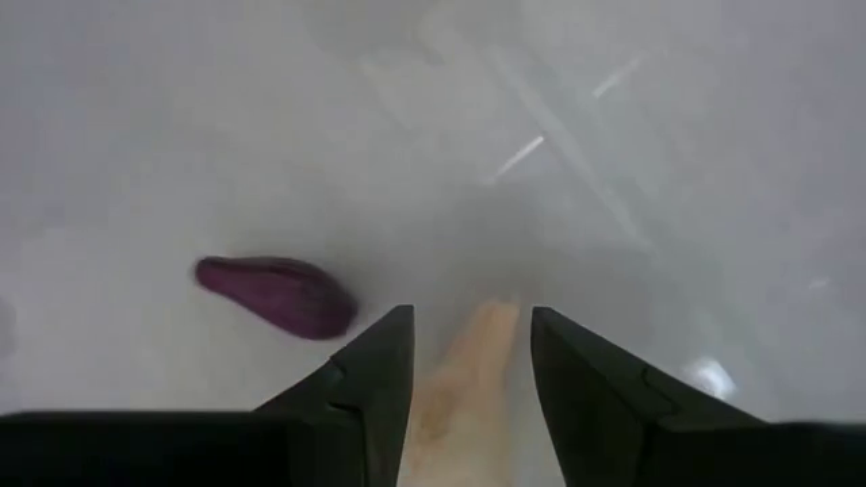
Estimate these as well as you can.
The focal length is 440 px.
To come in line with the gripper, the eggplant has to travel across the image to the right.
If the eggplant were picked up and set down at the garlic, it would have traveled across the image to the right.
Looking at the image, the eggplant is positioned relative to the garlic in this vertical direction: up.
